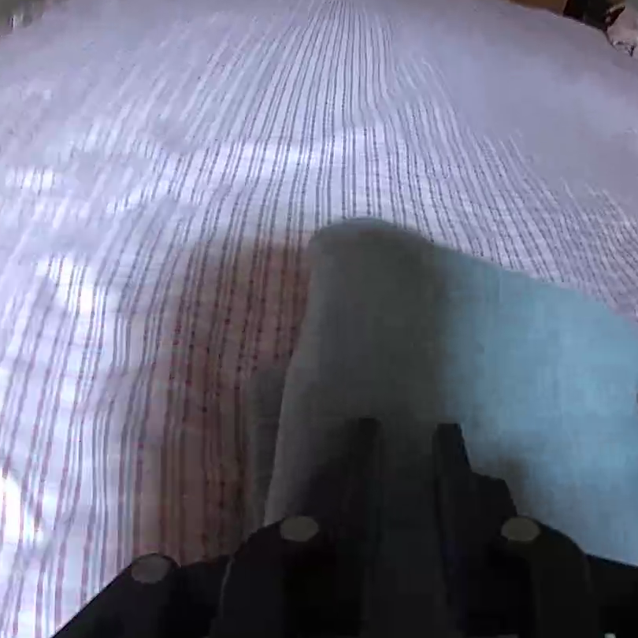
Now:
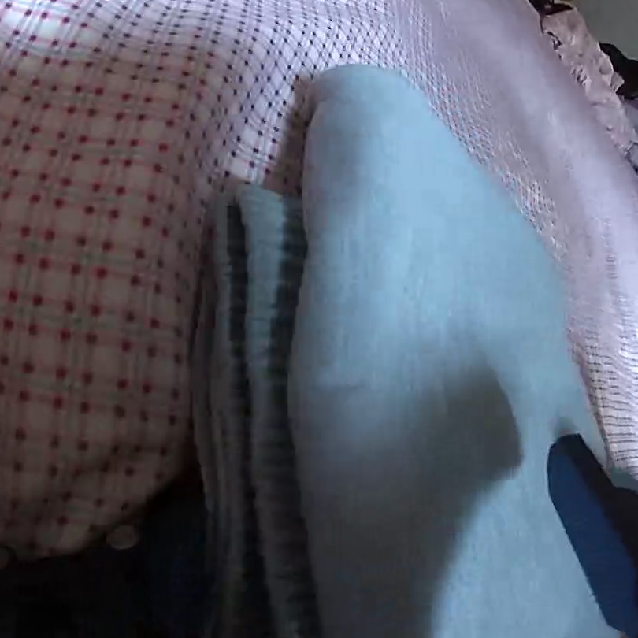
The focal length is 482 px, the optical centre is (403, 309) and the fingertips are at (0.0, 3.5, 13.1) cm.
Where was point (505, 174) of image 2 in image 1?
[578, 220]
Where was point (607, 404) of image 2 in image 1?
out of view
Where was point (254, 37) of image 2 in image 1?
[244, 235]
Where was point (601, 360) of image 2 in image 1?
out of view
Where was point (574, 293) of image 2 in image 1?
out of view
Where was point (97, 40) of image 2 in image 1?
[118, 301]
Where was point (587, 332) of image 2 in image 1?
out of view
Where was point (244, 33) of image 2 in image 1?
[234, 236]
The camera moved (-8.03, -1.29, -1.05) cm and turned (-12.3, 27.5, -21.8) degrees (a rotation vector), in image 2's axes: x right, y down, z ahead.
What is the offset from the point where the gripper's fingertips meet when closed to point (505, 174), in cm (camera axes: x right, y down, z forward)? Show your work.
Same point in image 1: (578, 220)
Lens distortion: small
Without the rotation = (578, 220) rotated by (12.3, -27.5, 21.8) degrees = (386, 146)
Parallax in x = 386 - 505 = -119 px
Pixels from centre = 386 - 403 = -17 px
Depth = (focal length × move right - pixels from centre × move ahead) / parallax = (482 × (-8.03) - (-17) × (-1.05)) / (-119) = (-3870.46 - 17.85) / (-119) = -3888.31 / (-119) = 32.7 cm
Right of the camera ≈ 7.2 cm
Down from the camera ≈ -9.6 cm
Offset = (right, down, depth) - fingertips = (7.2, -9.6, 32.7) - (0.0, 3.5, 13.1) = (7.2, -13.1, 19.6) cm
Would the fingertips close on that exact spot? no
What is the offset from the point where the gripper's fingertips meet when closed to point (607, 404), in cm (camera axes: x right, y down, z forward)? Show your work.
Same point in image 1: out of view, so can't triangulate
Depth by eye ≈ 33.1 cm
Right of the camera ≈ 15.2 cm
Down from the camera ≈ 7.0 cm
Offset = (right, down, depth) - fingertips = (15.2, 7.0, 33.1) - (0.0, 3.5, 13.1) = (15.2, 3.5, 20.0) cm
Would the fingertips close on that exact spot? no
